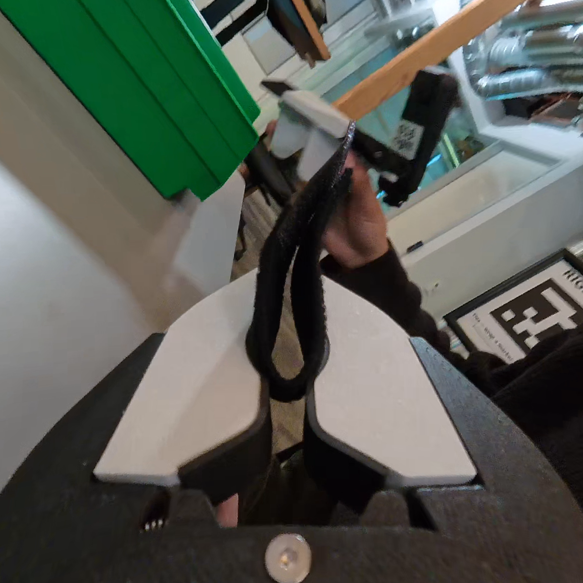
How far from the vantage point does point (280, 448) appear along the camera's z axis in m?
1.762

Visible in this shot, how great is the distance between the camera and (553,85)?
2.980m

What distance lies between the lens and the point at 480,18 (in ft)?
8.197

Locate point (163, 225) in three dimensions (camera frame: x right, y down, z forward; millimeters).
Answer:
(-104, -53, 314)

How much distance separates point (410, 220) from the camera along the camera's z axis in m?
3.886

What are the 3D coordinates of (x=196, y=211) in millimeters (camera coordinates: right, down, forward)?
(-98, -82, 397)

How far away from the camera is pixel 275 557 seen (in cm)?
5.1

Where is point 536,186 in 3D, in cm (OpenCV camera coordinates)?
(185.4, -78.9, 289.4)

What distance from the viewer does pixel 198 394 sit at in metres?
0.078

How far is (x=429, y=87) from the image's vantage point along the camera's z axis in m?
0.354

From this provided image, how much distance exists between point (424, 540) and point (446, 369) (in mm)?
41

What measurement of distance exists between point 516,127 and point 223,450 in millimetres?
4624

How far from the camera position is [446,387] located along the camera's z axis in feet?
0.264

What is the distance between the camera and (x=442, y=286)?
3202 mm
